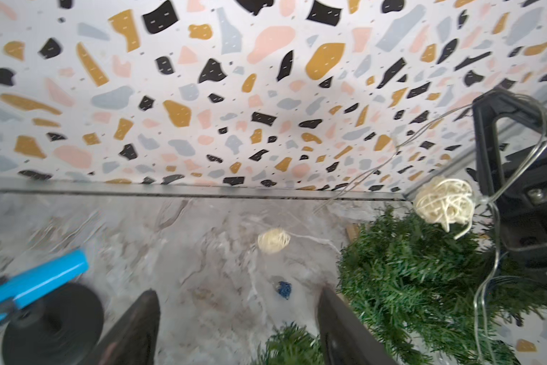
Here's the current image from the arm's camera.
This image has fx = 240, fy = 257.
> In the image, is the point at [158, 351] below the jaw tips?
yes
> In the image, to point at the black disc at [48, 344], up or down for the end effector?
down
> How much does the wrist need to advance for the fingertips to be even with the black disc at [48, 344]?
approximately 12.1 centimetres
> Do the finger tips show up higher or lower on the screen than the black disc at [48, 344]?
higher
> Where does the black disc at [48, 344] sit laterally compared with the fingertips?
25.2 centimetres to the left
